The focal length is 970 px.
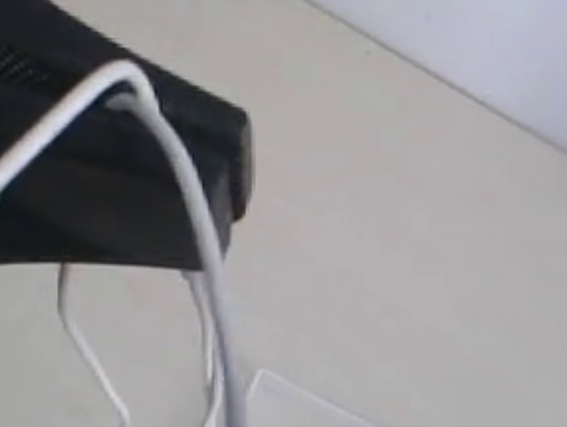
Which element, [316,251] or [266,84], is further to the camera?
[266,84]

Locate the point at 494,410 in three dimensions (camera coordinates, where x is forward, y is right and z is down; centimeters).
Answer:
(54.7, 11.3, 10.4)

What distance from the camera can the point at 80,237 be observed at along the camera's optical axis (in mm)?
144

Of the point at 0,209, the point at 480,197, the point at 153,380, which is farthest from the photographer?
the point at 480,197

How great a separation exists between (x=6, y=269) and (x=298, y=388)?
7.00 inches

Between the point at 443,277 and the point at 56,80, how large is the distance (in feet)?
1.579

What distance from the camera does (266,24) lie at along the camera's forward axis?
71.9 centimetres

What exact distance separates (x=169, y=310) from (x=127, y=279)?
1.25 inches

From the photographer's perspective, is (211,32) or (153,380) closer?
(153,380)

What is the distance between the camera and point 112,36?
69.1cm

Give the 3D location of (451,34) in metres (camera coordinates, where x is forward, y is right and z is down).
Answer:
(0.673, 0.116, -0.124)

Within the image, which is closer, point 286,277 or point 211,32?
point 286,277

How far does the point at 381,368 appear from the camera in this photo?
0.553 meters

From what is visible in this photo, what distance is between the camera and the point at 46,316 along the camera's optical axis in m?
0.546

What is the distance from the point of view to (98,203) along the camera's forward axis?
140 mm

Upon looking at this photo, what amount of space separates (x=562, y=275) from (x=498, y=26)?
0.165 metres

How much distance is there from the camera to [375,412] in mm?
537

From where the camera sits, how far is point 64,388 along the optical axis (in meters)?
0.521

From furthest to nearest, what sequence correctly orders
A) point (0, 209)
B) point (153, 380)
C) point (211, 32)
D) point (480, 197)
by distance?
point (211, 32) > point (480, 197) > point (153, 380) > point (0, 209)

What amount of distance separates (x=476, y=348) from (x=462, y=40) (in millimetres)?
219

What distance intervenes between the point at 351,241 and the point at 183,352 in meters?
0.128

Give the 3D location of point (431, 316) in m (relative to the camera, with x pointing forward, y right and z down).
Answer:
(0.578, 0.085, 0.059)

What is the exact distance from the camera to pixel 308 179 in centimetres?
63.0
